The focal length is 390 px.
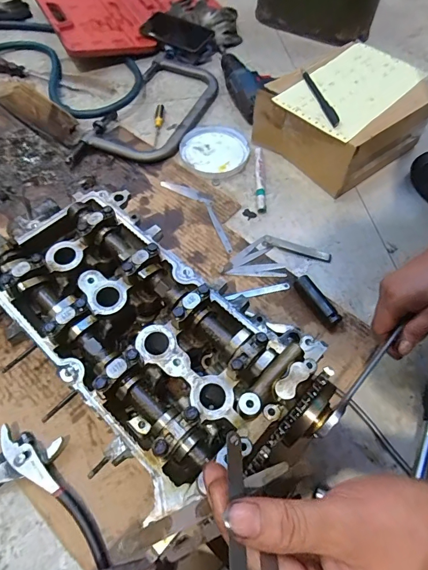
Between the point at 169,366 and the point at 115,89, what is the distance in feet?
2.182

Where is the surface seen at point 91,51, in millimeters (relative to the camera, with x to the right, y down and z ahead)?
(-252, -480, 778)

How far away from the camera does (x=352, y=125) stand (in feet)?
1.854

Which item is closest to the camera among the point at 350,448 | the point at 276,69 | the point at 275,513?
the point at 275,513

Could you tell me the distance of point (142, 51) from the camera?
0.822 meters

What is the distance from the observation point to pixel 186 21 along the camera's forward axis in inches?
33.10

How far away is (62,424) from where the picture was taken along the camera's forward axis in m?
0.465

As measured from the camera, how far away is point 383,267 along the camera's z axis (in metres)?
0.581

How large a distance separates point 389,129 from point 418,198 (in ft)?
0.466

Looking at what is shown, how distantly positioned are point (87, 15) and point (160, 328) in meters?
0.868

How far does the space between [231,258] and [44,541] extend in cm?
40.6

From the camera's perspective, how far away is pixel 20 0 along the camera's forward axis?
3.130 ft

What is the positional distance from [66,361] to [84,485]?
16.2 cm

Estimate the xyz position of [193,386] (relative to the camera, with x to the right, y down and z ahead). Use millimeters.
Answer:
(-19, 95, 369)

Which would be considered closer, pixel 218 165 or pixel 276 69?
pixel 218 165

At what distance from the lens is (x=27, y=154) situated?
0.687 meters

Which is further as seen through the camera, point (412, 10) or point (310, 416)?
point (412, 10)

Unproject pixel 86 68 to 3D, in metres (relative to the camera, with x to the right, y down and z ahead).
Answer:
(-0.273, -0.465, 0.813)

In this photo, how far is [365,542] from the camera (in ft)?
0.622

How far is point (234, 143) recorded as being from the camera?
2.330ft

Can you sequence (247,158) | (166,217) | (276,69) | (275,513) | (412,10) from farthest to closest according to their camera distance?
1. (412,10)
2. (276,69)
3. (247,158)
4. (166,217)
5. (275,513)

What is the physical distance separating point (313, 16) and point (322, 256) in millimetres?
609

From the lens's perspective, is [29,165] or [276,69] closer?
[29,165]
